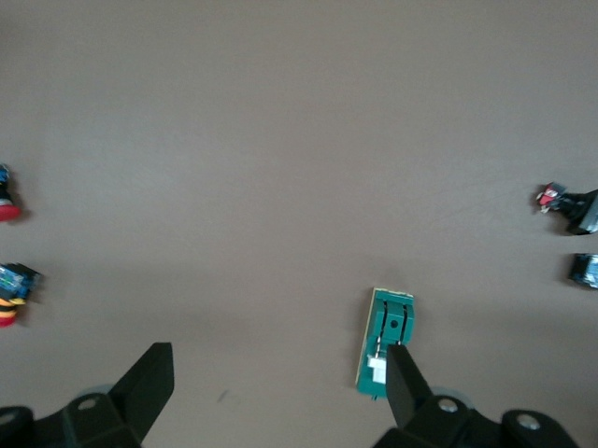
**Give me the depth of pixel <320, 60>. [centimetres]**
Somewhere near 45.0 cm.

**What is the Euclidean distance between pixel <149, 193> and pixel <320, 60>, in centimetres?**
Best guess: 27.6 cm.

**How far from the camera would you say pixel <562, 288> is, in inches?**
I'd estimate 16.8 in.

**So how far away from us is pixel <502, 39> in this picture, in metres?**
It's 0.435 m away.

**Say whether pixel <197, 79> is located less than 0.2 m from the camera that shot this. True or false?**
False.

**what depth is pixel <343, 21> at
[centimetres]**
About 44.9 cm from the camera.

